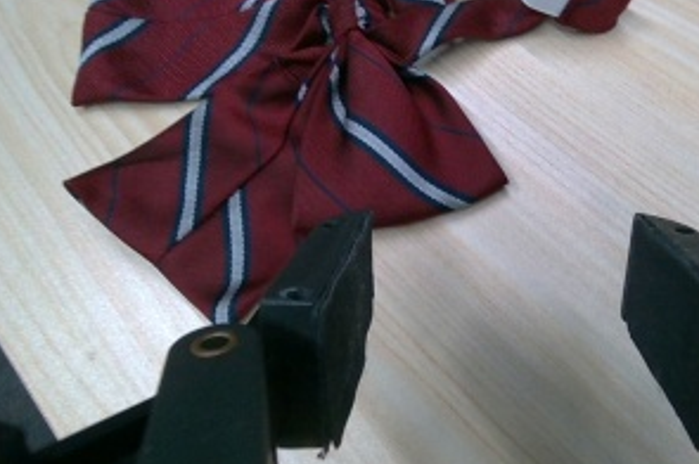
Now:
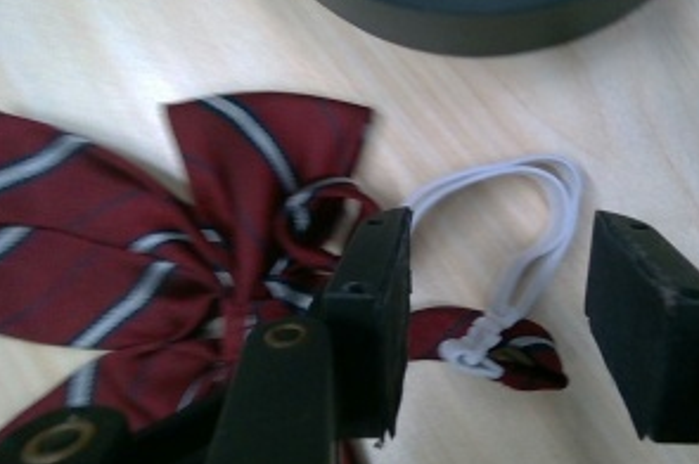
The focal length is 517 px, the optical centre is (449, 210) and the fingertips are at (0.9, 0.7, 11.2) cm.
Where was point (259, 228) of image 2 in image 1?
out of view
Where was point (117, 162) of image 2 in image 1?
out of view
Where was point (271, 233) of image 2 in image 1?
out of view
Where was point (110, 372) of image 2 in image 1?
[224, 103]
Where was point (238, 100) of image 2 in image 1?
out of view
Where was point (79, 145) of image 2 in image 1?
out of view
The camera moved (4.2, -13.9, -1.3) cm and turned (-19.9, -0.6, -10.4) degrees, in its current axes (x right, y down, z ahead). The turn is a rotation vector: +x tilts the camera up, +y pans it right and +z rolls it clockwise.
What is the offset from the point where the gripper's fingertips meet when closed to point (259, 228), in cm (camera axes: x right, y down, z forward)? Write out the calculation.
Match in image 1: out of view, so can't triangulate
Depth by eye ≈ 13.4 cm
Right of the camera = (x - centre x) × depth / focal length = (259 - 449) × 13.4 / 517 = -4.9 cm
Down from the camera = (y - centre y) × depth / focal length = (228 - 210) × 13.4 / 517 = 0.5 cm
Offset = (right, down, depth) - fingertips = (-4.9, 0.5, 13.4) - (0.9, 0.7, 11.2) = (-5.8, -0.2, 2.2) cm
Would the fingertips close on that exact spot? no
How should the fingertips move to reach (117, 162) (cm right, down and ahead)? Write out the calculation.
Match in image 1: out of view, so can't triangulate
Depth by eye ≈ 14.5 cm
Right of the camera = (x - centre x) × depth / focal length = (117 - 449) × 14.5 / 517 = -9.3 cm
Down from the camera = (y - centre y) × depth / focal length = (162 - 210) × 14.5 / 517 = -1.3 cm
Offset = (right, down, depth) - fingertips = (-9.3, -1.3, 14.5) - (0.9, 0.7, 11.2) = (-10.2, -2.0, 3.3) cm
Would the fingertips close on that exact spot? no
